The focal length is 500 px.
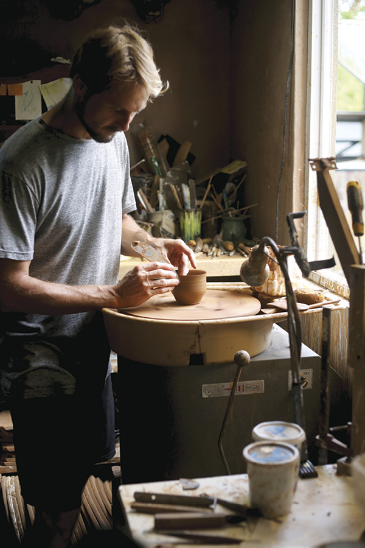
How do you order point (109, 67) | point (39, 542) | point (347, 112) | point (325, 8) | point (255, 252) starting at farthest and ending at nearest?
point (347, 112), point (325, 8), point (39, 542), point (109, 67), point (255, 252)

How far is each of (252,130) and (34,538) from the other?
8.73 feet

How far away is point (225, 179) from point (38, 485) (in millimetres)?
2513

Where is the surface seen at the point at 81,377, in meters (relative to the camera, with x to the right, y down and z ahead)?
(-0.38, 0.40, 1.89)

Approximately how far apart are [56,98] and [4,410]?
212cm

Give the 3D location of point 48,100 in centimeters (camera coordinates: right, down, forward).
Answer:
(-94, -122, 348)

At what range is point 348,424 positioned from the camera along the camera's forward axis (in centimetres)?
122

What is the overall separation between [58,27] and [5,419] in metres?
2.74

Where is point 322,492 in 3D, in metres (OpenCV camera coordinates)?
(0.31, 0.49, 1.10)

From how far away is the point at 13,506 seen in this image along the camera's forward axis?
238cm

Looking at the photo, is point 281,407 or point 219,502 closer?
point 219,502

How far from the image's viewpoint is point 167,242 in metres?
2.03

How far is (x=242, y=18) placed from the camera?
3453 mm

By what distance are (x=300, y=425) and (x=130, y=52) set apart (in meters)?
1.23

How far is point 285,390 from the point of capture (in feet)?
5.52

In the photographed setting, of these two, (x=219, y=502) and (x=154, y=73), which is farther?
(x=154, y=73)

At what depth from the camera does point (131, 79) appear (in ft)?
5.20

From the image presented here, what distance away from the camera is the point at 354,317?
114 centimetres

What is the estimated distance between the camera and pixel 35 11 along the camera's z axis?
141 inches

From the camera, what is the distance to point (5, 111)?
346cm

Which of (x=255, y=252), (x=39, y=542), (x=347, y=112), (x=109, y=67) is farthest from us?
(x=347, y=112)

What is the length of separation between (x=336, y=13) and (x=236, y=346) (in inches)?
69.0

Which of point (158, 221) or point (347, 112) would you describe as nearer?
point (158, 221)
